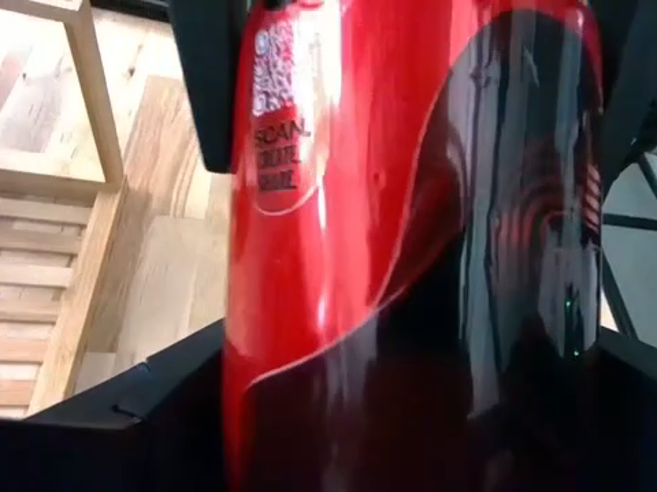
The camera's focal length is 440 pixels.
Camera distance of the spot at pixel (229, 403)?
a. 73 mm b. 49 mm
a
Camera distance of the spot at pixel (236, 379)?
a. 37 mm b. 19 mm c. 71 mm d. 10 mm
c
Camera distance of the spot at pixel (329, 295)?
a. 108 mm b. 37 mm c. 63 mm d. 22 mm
c
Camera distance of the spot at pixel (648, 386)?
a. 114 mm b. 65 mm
b
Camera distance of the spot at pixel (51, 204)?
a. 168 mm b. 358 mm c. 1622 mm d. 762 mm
b
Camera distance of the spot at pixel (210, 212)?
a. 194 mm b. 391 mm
b
